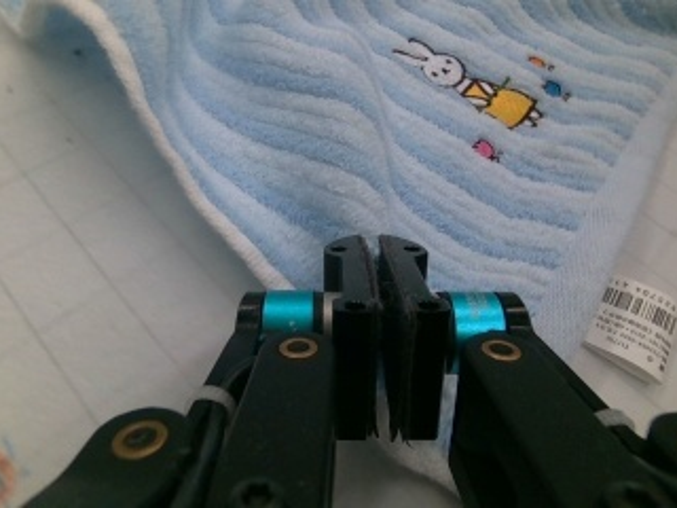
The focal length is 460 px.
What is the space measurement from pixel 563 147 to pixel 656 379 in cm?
8.4

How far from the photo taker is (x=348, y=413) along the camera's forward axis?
0.252 ft

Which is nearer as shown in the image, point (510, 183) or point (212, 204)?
point (212, 204)

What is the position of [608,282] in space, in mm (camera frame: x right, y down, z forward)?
(76, 8, 131)

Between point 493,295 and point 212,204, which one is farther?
point 212,204

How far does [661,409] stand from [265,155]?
0.116m

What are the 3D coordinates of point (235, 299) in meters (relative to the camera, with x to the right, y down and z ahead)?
(-0.025, 0.011, 0.110)

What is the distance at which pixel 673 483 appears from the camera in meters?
0.051

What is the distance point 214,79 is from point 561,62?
5.81 inches

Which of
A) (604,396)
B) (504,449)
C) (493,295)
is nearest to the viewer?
(504,449)

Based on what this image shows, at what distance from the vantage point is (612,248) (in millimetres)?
139

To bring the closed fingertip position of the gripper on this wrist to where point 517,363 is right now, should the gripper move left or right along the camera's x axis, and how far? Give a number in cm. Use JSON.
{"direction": "right", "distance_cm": 1.9}

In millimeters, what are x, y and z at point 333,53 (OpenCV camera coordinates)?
(-2, -62, 141)

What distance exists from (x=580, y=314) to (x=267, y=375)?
0.095 metres

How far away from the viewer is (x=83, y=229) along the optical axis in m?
0.119

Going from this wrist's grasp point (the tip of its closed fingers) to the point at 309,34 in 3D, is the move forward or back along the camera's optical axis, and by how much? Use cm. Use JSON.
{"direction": "forward", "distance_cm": 3.1}

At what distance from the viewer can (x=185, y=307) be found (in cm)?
11.0

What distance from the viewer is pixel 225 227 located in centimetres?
10.8

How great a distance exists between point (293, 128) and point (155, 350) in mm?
66

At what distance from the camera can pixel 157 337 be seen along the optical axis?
105mm

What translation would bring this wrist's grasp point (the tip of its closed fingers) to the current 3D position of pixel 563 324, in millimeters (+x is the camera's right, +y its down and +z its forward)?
(51, 12, 7)

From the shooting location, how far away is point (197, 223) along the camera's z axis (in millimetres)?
118

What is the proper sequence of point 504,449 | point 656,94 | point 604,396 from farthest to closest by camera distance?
point 656,94 → point 604,396 → point 504,449

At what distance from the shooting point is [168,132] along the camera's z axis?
12.1 centimetres

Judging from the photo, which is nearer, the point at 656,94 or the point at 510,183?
the point at 510,183

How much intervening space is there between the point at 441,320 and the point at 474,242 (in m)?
0.063

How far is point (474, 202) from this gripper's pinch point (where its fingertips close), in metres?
0.050
